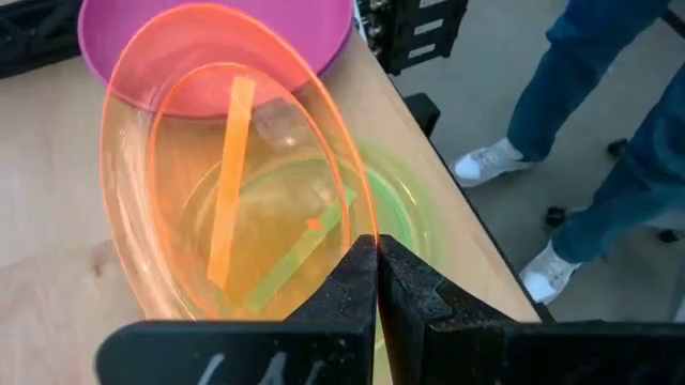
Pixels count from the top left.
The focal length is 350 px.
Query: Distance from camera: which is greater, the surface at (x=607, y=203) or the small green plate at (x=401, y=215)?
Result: surface at (x=607, y=203)
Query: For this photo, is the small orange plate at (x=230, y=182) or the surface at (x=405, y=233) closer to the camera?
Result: small orange plate at (x=230, y=182)
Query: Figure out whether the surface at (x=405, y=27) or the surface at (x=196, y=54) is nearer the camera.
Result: surface at (x=196, y=54)
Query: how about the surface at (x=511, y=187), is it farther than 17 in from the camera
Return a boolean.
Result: true
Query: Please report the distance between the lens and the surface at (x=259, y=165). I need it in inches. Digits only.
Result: 5.6
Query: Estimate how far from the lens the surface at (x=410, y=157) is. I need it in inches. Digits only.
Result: 9.2
